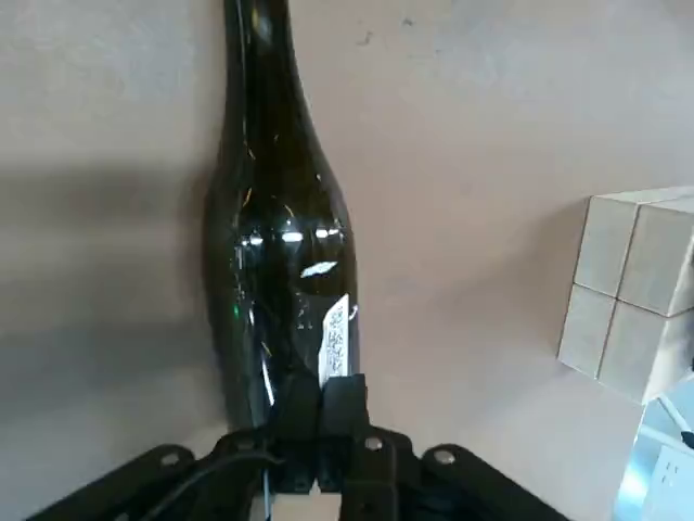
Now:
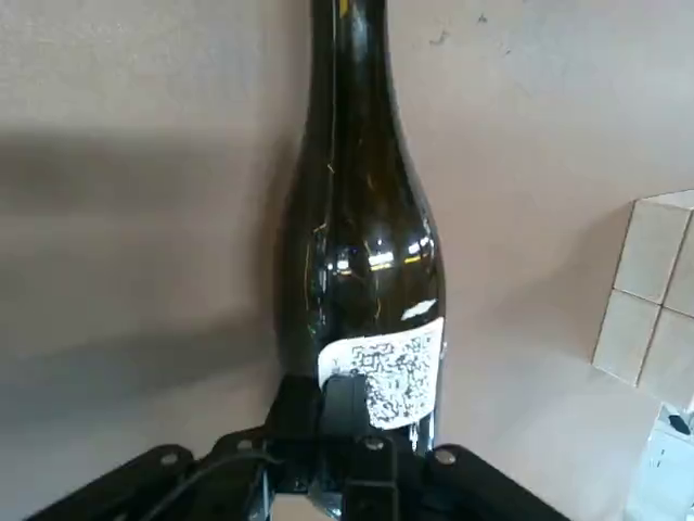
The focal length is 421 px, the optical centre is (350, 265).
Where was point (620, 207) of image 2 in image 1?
[574, 203]
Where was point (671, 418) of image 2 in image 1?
[684, 434]
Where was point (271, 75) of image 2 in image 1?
[201, 70]
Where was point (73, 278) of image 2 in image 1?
[20, 242]
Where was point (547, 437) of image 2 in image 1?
[513, 431]
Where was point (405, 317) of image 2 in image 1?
[304, 277]
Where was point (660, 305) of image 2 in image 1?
[616, 298]
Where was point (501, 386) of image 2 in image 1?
[457, 374]
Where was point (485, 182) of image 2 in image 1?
[423, 173]
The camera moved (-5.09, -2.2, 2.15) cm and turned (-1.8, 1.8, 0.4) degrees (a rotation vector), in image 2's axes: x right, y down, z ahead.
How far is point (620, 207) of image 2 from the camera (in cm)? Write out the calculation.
Same point in image 1: (574, 203)
Lens distortion: small
Corrected for the turn = (574, 203) rotated by (1.8, -1.8, -0.4) degrees = (558, 189)
Disparity in x = 558 - 620 = -62 px
Pixels from centre = 558 - 350 = 208 px
Depth = (focal length * move right - pixels from centre * move ahead) / disparity = (421 * (-5.09) - 208 * 2.15) / (-62) = (-2142.89 - 447.2) / (-62) = -2590.09 / (-62) = 41.8 cm
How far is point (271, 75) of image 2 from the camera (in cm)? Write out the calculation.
Same point in image 1: (201, 70)
Lens distortion: small
Corrected for the turn = (201, 70) rotated by (1.8, -1.8, -0.4) degrees = (182, 52)
Disparity in x = 182 - 271 = -89 px
Pixels from centre = 182 - 350 = -168 px
Depth = (focal length * move right - pixels from centre * move ahead) / disparity = (421 * (-5.09) - (-168) * 2.15) / (-89) = (-2142.89 - (-361.2)) / (-89) = -1781.69 / (-89) = 20.0 cm
